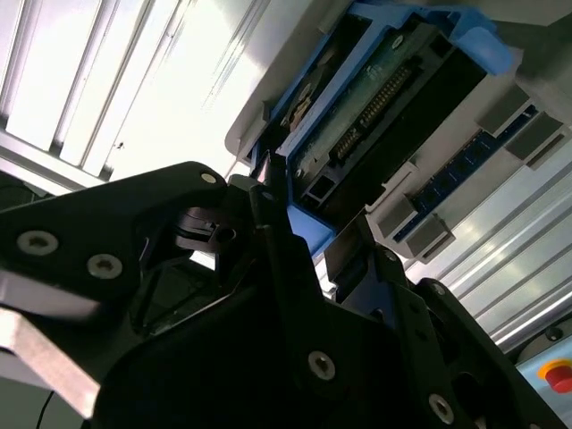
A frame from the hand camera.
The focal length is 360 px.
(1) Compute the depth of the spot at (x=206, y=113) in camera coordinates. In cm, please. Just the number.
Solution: 26
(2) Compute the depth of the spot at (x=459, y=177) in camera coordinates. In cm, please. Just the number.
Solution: 26
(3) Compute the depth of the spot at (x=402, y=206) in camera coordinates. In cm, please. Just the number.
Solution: 29
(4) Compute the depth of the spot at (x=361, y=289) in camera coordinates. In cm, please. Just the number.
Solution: 12
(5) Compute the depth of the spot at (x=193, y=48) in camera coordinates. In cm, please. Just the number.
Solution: 24
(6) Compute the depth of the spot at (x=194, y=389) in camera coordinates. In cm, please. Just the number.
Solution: 6
